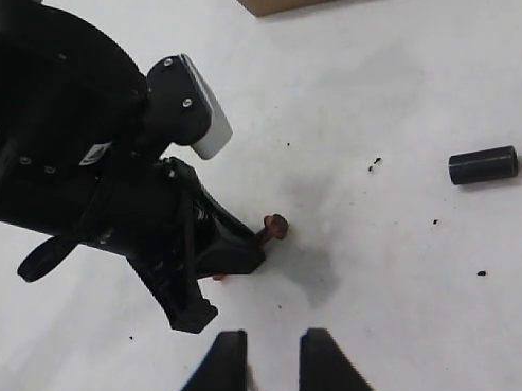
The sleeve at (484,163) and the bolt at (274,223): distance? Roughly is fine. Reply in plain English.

6 in

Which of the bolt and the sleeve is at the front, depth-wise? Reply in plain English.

the sleeve

